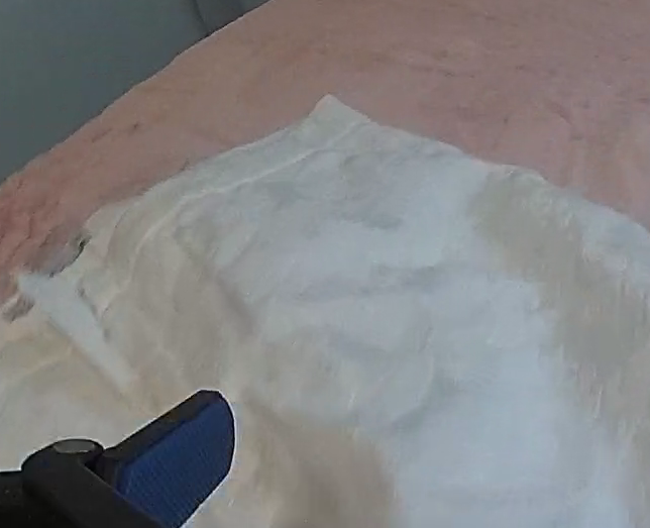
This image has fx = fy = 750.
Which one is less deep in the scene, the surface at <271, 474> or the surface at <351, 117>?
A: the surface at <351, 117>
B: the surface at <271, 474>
B: the surface at <271, 474>
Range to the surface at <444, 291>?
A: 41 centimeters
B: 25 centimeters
B: 25 centimeters
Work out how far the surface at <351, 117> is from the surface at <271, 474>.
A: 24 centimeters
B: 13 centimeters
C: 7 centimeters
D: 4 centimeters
A: 24 centimeters
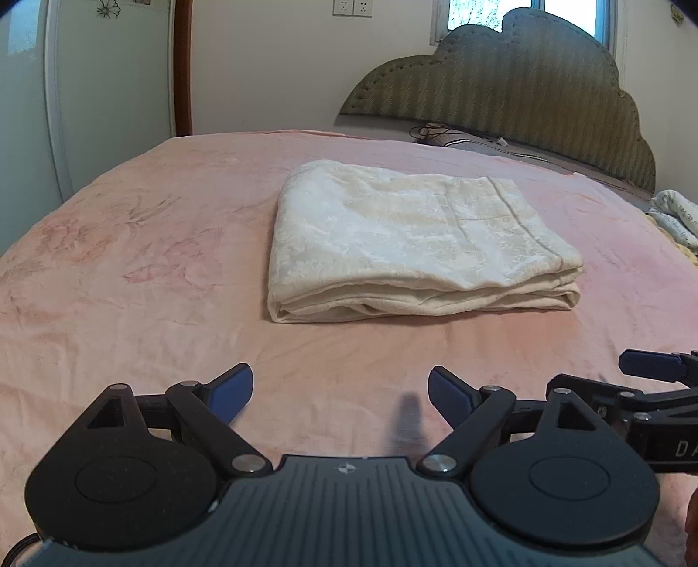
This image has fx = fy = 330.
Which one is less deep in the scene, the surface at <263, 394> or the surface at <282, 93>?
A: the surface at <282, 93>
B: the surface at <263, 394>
B: the surface at <263, 394>
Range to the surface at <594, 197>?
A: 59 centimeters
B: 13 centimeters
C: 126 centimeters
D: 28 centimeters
A: 59 centimeters
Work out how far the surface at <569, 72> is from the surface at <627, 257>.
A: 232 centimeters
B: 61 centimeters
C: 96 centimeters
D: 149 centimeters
D: 149 centimeters
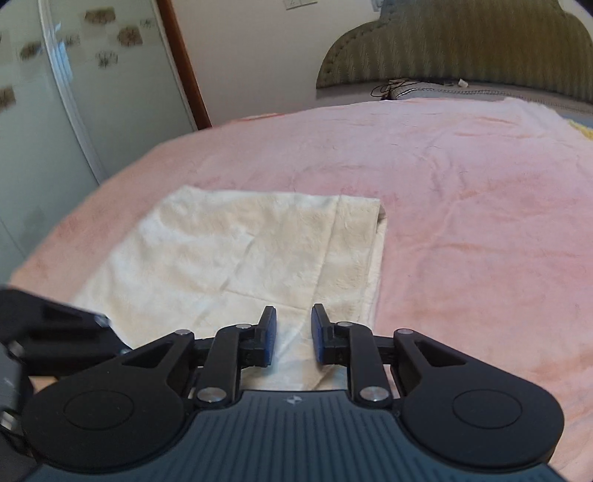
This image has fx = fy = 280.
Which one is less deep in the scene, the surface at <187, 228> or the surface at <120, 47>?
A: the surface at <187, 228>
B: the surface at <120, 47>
A: the surface at <187, 228>
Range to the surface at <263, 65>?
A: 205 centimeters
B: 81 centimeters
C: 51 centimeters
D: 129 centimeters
D: 129 centimeters
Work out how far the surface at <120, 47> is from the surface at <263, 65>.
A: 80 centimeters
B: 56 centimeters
A: 80 centimeters
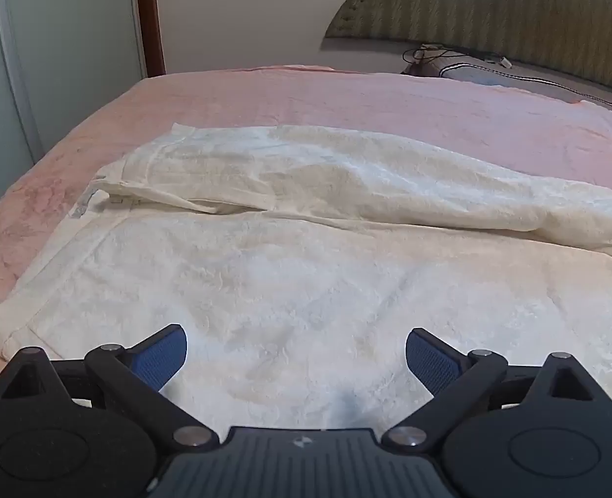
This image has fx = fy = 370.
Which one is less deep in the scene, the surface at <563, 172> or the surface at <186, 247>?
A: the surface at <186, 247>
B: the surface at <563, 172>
A: the surface at <186, 247>
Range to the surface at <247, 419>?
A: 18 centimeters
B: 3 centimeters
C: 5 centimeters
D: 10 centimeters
A: 18 centimeters
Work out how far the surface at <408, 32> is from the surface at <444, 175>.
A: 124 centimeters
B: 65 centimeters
A: 124 centimeters
